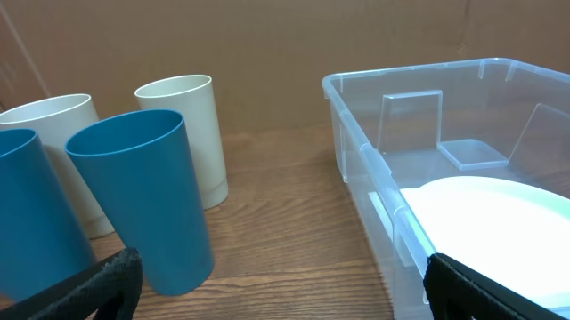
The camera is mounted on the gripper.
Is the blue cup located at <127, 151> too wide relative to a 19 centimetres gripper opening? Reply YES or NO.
NO

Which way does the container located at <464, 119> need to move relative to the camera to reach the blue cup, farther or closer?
Closer

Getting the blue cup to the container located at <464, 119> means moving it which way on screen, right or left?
Right

